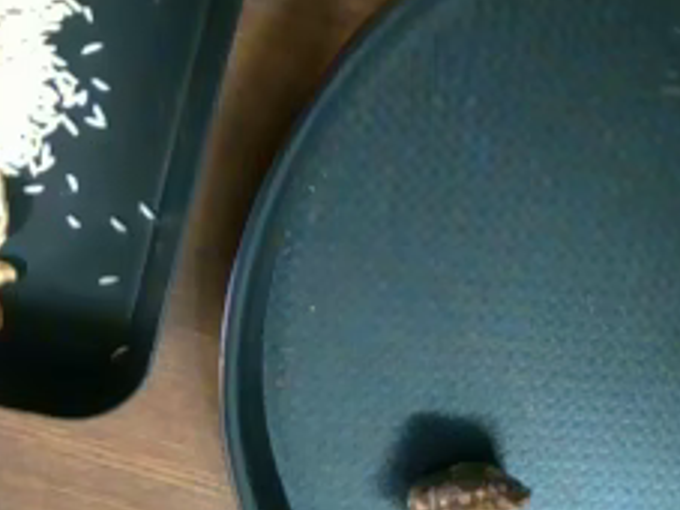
How much distance separates the camera from the surface at (268, 406) (centimeters)? Answer: 36.3 cm.
Tell me the distance between the camera and the surface at (91, 241). Measure in centimeters. Answer: 34.0 cm.
How far is the surface at (558, 88) from me, looking through this camera (centimeters)? Answer: 34.7 cm.
